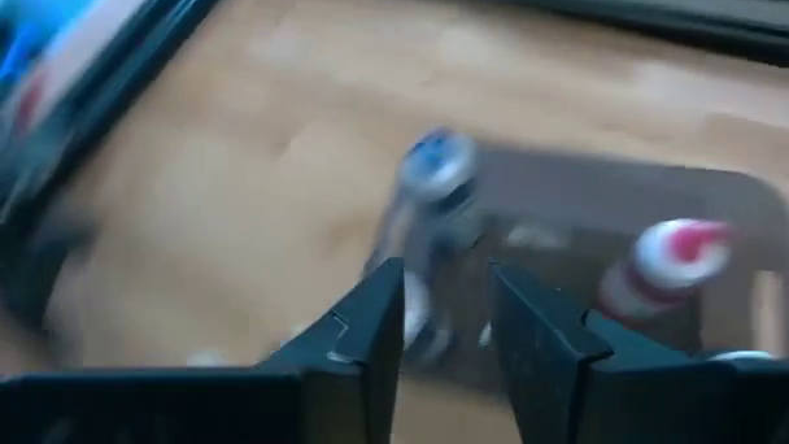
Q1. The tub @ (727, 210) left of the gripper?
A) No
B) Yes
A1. A) No

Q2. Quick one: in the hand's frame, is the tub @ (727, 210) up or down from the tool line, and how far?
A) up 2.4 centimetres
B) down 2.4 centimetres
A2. B) down 2.4 centimetres

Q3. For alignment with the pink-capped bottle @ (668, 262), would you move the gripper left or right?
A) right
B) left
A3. A) right

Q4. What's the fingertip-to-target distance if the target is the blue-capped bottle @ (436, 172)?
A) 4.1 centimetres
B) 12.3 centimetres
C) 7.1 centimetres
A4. B) 12.3 centimetres

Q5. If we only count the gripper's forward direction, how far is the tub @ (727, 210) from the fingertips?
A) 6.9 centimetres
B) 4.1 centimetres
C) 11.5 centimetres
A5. C) 11.5 centimetres

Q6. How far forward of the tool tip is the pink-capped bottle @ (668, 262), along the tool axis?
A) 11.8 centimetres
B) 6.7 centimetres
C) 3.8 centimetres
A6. B) 6.7 centimetres

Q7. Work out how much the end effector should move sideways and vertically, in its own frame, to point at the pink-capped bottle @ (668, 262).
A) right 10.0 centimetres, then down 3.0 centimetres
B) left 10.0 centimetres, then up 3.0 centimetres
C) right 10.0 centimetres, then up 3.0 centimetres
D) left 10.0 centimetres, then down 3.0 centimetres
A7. A) right 10.0 centimetres, then down 3.0 centimetres

